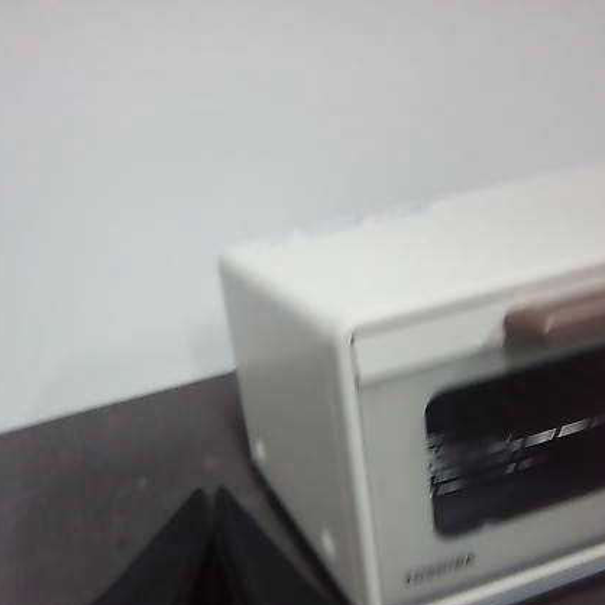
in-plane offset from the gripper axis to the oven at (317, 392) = right by 5 centimeters, down by 6 centimeters
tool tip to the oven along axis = 19 centimeters
